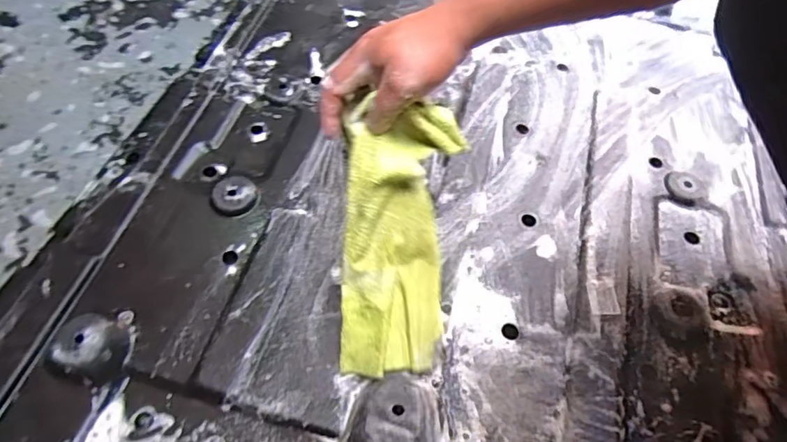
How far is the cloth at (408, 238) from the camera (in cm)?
49.9
